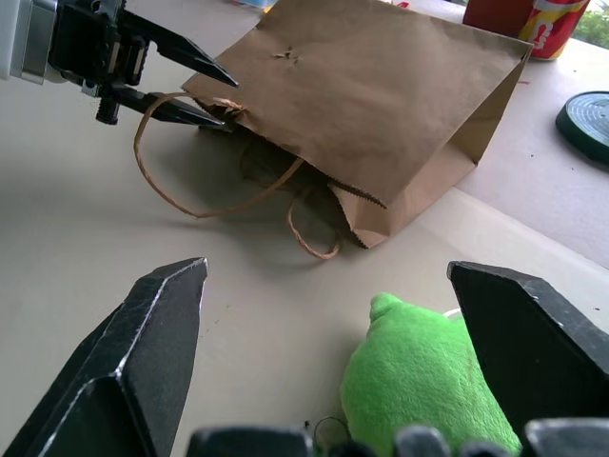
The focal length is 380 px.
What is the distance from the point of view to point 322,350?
7.93 inches

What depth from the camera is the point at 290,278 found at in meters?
0.23

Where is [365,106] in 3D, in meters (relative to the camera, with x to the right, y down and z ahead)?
(0.044, -0.082, 0.250)

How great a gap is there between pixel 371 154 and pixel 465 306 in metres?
0.15

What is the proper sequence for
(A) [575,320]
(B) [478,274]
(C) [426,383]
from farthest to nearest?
1. (C) [426,383]
2. (B) [478,274]
3. (A) [575,320]

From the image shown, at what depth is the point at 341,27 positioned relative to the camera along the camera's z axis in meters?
0.30

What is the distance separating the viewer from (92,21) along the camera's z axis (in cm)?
20.9

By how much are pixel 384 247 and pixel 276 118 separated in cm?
11.8

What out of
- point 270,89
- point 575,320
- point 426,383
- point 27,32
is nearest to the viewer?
point 575,320

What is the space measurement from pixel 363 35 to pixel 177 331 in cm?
28.5

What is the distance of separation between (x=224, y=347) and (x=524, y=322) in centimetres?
16.1

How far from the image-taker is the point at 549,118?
366 mm

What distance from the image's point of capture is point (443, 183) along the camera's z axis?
0.29 metres

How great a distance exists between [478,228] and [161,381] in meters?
0.25

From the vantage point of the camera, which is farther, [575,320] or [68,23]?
[68,23]

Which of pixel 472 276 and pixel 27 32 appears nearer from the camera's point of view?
pixel 472 276

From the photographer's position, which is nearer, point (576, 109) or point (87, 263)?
point (87, 263)

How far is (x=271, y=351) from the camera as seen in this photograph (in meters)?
0.20

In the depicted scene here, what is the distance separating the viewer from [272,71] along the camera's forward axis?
29.5cm

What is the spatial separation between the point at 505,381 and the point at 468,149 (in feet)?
0.88

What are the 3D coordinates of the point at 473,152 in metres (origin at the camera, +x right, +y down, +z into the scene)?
(0.144, -0.063, 0.309)

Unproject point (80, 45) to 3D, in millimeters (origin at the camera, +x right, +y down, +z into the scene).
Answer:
(-126, -105, 212)

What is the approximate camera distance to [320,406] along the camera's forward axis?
7.20 inches
